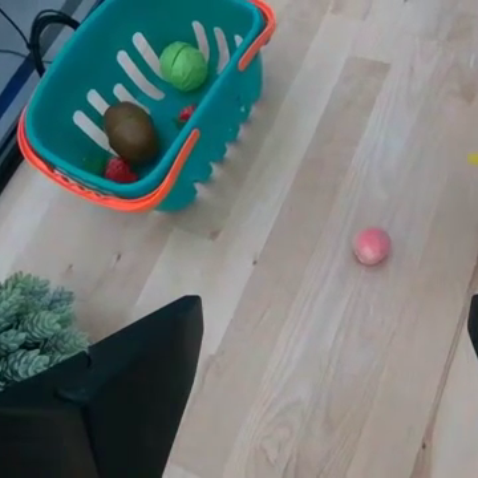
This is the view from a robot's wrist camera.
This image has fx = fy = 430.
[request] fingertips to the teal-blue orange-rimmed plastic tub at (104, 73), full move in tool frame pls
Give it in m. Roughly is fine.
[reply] left: 0.21, up: 0.07 and forward: 0.36
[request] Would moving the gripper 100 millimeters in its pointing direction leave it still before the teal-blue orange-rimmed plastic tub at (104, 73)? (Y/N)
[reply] Y
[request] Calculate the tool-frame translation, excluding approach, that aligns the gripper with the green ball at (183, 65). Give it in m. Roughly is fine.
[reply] left: 0.13 and up: 0.08
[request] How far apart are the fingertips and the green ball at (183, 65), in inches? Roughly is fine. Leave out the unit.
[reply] 16
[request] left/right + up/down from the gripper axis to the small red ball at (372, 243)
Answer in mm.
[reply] right: 51 and down: 73
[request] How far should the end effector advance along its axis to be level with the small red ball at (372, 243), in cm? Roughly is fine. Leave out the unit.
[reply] 26
